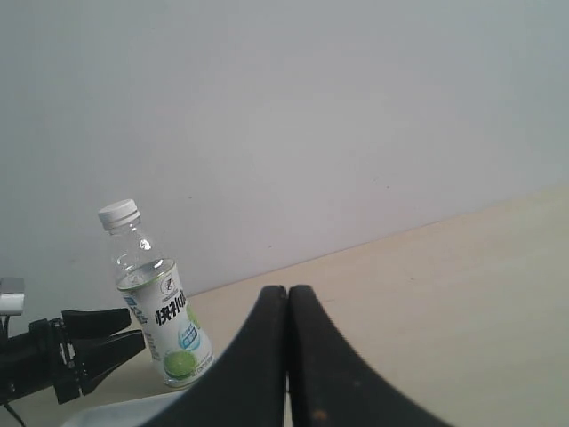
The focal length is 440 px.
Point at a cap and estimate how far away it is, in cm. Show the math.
Location: (118, 214)
Edge pixels: (114, 202), (123, 225)
Size in pixels = sqrt((123 - 114)**2 + (225 - 202)**2) = 25 px
Real size ~ 2.7 cm
Depth = focal length * real size / size in pixels = 440 * 2.7 / 25 = 47.5 cm
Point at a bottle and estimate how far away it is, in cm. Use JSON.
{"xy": [160, 311], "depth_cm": 47.0}
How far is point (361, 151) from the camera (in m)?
0.652
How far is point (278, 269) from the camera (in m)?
0.720
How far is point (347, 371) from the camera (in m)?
0.076
